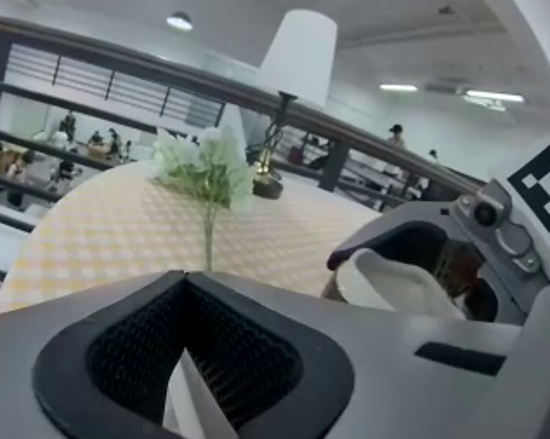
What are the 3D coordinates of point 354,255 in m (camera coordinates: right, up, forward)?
(0.060, -0.028, 0.214)

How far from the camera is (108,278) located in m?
0.171

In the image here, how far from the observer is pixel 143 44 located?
12.665ft

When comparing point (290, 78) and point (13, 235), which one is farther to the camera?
point (13, 235)

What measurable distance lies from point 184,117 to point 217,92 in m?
4.960

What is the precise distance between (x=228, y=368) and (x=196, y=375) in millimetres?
55

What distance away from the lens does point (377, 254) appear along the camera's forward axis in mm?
222

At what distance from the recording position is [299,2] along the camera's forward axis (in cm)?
371.3

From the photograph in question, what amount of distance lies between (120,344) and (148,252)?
0.170m

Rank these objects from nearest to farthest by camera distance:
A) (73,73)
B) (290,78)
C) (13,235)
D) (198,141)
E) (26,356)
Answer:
(26,356)
(198,141)
(290,78)
(13,235)
(73,73)

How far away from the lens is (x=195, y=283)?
10.3 cm

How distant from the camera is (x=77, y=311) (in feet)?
0.216

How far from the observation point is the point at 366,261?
0.705 feet

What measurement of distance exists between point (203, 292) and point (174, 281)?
13mm

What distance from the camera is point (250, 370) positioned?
0.083 meters

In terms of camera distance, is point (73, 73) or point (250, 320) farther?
point (73, 73)

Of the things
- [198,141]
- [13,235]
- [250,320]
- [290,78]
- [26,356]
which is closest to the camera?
[26,356]

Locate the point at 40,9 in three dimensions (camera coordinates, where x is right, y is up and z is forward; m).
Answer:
(-4.276, 3.923, 2.557)

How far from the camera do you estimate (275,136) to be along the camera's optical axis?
1.758 ft

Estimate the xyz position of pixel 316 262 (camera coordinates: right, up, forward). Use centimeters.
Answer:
(5.4, -5.7, 37.0)

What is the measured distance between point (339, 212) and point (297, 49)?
391mm

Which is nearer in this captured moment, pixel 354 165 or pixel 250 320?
pixel 250 320

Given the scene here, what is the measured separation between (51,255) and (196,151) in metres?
0.245
